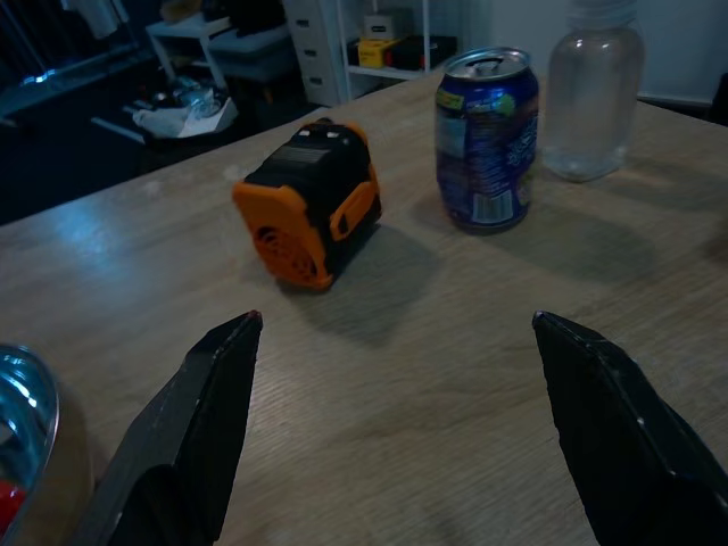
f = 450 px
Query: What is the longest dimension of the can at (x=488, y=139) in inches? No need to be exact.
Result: 4 inches.
